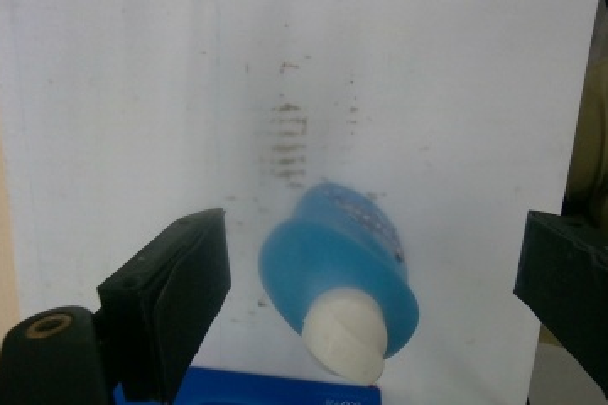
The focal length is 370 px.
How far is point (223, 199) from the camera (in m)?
0.330
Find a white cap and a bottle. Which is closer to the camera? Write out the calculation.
White cap: pixel (345, 333), depth ≈ 13.5 cm
Bottle: pixel (331, 265), depth ≈ 16.3 cm
Comparison: 13.5 < 16.3
Closer to the camera: white cap
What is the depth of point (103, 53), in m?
0.312
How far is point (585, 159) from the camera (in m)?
0.416
